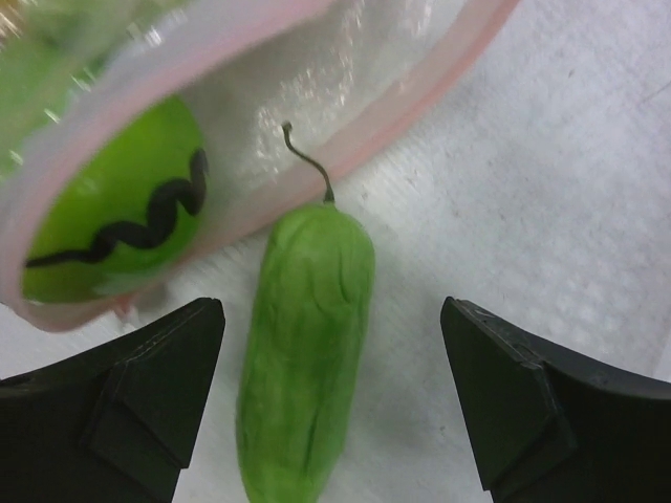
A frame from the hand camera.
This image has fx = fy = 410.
Operator: From where this photo was taken, how far away is the bag at (345, 73)? Answer in inches. Return JSON.
Robot: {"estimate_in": 6.7}
Operator: How far away does the spot at pixel (317, 389) sit from the point where this was shot? Answer in inches. Return JSON.
Robot: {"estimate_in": 5.7}
Operator: Can you see whether the spot at pixel (591, 258) or the spot at pixel (293, 216) is farther from the camera? Return JSON.
Robot: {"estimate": "spot at pixel (591, 258)"}
Operator: I'd like the distance from the camera to the spot at pixel (651, 30). Answer in inches. Return JSON.
Robot: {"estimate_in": 6.6}
Operator: Along the viewing direction, how far away is the spot at pixel (591, 51)? Answer in inches. Return JSON.
Robot: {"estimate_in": 6.7}
Operator: distance camera the spot at pixel (418, 43)
Answer in inches. Return JSON.
Robot: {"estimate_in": 6.6}
Operator: The spot at pixel (293, 216) and the bag at (345, 73): distance? Answer in inches. Return JSON.
Robot: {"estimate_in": 2.7}
Operator: Guess how far the spot at pixel (385, 462) is from the lens. Answer in inches. Return JSON.
Robot: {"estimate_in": 7.4}
